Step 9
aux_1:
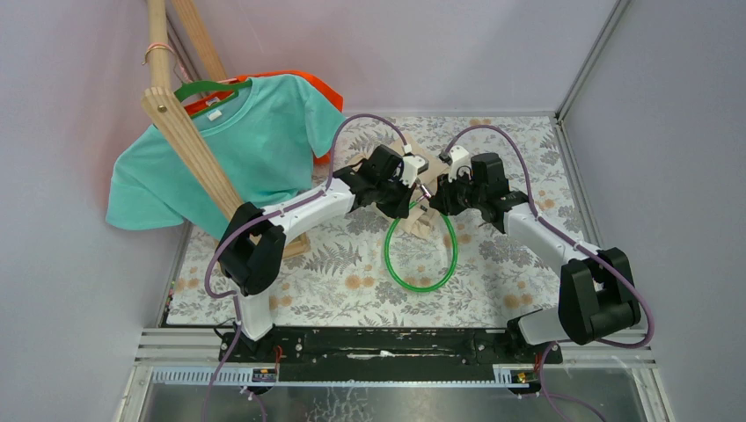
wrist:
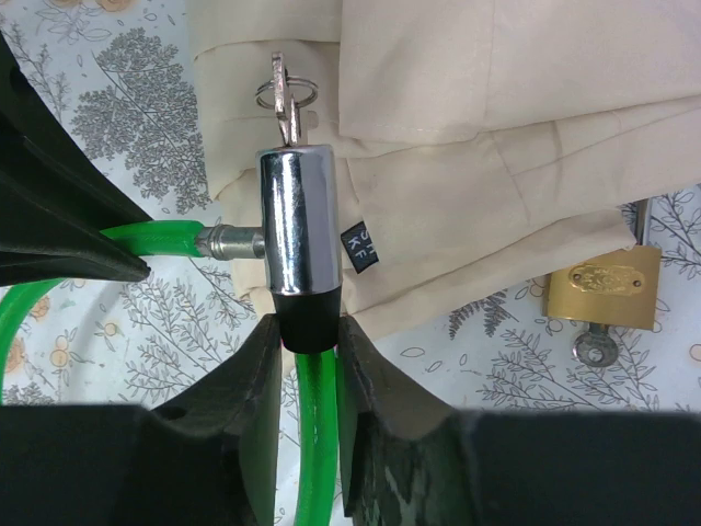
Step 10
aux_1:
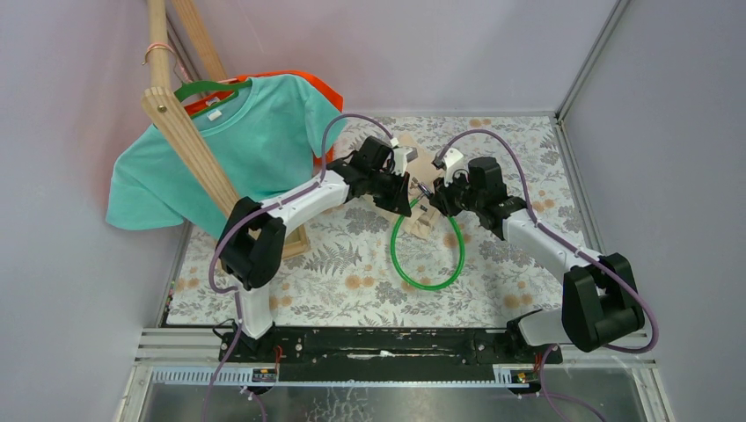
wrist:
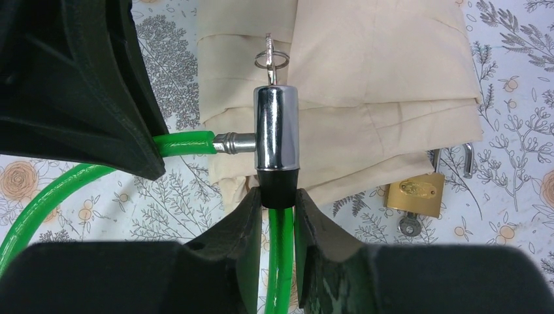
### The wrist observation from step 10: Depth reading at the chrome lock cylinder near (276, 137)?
around 0.129m

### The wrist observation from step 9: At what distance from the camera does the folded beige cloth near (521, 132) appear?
around 0.218m

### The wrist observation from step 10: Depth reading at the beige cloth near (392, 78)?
around 0.228m

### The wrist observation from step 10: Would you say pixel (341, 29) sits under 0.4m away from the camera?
yes

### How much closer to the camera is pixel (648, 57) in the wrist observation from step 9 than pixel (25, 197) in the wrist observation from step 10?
0.071m

